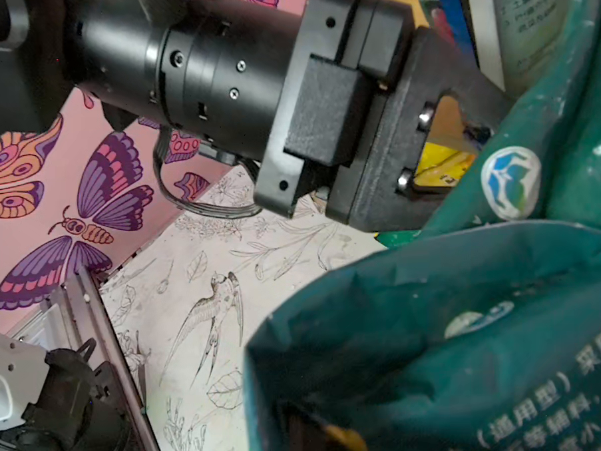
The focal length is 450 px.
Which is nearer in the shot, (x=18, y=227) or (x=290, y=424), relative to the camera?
(x=290, y=424)

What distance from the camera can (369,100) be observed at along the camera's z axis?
14.0 cm

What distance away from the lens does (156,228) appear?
816mm

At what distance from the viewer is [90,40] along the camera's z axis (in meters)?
0.16

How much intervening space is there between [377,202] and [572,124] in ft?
0.20

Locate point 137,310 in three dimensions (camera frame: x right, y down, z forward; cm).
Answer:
(-23.8, 11.2, 65.9)

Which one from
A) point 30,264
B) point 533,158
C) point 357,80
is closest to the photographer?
point 533,158

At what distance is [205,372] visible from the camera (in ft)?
1.80

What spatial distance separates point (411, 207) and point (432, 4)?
147 millimetres

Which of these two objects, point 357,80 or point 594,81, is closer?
point 594,81

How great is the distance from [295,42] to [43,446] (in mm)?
456

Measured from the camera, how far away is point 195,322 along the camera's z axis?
1.973 ft

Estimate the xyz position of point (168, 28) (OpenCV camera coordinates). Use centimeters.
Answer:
(-4.7, -6.5, 15.3)

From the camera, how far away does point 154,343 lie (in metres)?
0.61

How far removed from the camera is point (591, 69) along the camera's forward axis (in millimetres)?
108

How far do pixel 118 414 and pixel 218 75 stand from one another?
0.49 metres

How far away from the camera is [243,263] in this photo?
2.061 ft

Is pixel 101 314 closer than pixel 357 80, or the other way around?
pixel 357 80

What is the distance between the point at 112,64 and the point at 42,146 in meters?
0.58

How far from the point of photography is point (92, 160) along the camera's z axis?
69.7 cm

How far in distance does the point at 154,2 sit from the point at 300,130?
6.4 centimetres

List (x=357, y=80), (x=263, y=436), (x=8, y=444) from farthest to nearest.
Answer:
1. (x=8, y=444)
2. (x=357, y=80)
3. (x=263, y=436)

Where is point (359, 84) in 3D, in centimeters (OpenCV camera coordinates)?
(1.8, -4.0, 13.3)
